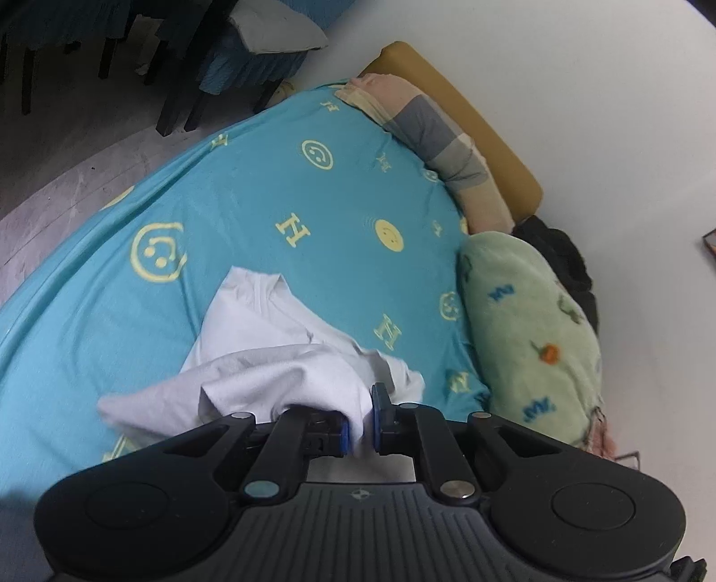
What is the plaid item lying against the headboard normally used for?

It looks like a pillow, which is normally used to rest your head on while lying down.

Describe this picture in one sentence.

A black gripper reaches over a bed to a crumpled white cloth, with pillows and a soft green item near the headboard and some dark-legged furniture in the far corner.

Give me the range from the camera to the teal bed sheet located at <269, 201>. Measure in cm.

44.1 cm.

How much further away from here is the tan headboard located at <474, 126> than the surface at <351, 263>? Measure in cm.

52.1 cm.

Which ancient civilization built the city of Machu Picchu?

The Inca

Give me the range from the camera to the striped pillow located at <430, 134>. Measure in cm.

81.1 cm.

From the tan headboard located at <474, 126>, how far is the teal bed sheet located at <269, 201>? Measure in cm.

94.6 cm.

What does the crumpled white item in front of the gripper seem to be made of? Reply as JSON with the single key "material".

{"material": "fabric"}

